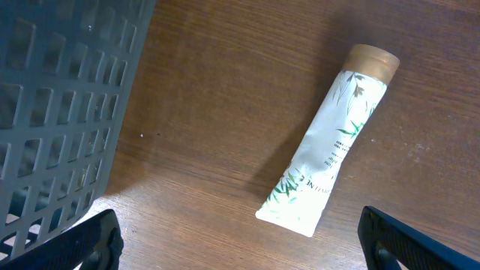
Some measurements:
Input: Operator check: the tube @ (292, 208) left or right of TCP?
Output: Right, that's it.
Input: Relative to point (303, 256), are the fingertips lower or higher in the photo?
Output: In the photo, the fingertips appear higher than point (303, 256).
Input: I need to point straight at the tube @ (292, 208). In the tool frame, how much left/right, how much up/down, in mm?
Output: To center the tube @ (292, 208) on the tool axis, the gripper moves 57 mm right and 116 mm down.
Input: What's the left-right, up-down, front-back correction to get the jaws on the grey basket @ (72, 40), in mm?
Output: The move is 120 mm left, 57 mm up and 114 mm forward.
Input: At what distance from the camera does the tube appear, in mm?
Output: Estimated at 264 mm.
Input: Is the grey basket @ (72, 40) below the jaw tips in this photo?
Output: No.
